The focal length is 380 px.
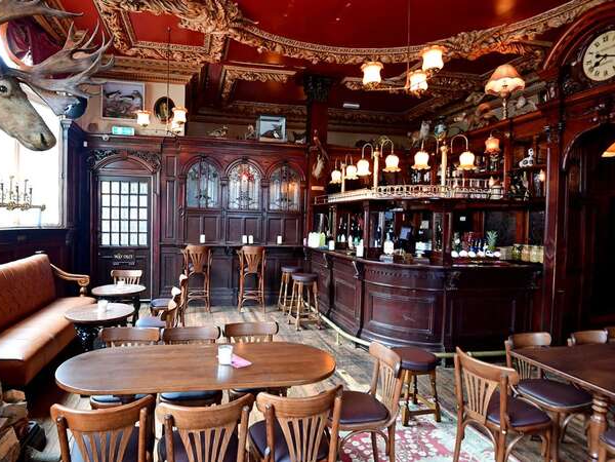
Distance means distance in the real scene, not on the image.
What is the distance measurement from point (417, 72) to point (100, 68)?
309cm

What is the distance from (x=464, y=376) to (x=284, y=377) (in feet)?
4.07

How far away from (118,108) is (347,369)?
6154 millimetres

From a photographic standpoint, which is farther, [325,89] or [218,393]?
[325,89]

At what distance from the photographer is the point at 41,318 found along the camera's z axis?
13.4ft

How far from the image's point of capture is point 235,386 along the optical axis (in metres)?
2.13

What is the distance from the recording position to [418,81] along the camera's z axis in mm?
4142

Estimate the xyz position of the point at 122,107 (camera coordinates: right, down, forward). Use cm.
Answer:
(-353, -235, 698)

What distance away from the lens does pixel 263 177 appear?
7.70m

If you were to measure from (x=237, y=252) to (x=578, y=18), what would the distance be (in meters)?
5.87

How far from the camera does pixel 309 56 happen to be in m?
6.23

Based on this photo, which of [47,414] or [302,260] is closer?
[47,414]

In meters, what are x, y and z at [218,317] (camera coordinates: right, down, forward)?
(-1.51, 1.46, 6.36)

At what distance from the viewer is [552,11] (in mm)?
5182

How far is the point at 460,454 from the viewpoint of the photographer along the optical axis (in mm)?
2914

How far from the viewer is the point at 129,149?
6.90 metres

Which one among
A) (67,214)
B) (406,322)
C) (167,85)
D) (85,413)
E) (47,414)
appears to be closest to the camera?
(85,413)

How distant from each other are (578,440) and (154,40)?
6.96 meters

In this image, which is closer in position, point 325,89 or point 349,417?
point 349,417

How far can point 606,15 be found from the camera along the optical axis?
14.3 feet

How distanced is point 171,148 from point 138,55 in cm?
167

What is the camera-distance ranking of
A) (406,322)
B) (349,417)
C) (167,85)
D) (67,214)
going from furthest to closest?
(167,85), (67,214), (406,322), (349,417)

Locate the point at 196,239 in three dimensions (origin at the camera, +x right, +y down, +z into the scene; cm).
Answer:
(-221, 17, 739)
